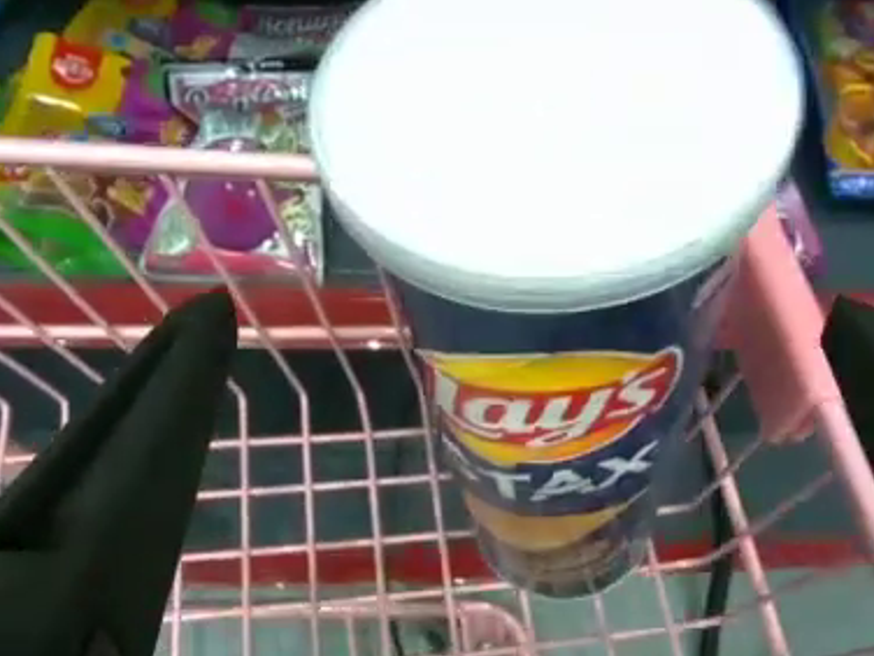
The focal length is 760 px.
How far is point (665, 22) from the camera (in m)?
0.112
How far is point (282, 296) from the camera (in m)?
0.439
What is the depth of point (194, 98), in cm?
47.8
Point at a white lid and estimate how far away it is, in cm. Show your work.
Location: (559, 87)
Opposite edges: (310, 120), (798, 120)
Size in pixels = 798 - 310 = 488 px
Actual size ≈ 7.0 cm
Distance from the camera = focal length * actual size / size in pixels = 760 * 7.0 / 488 = 10.9 cm
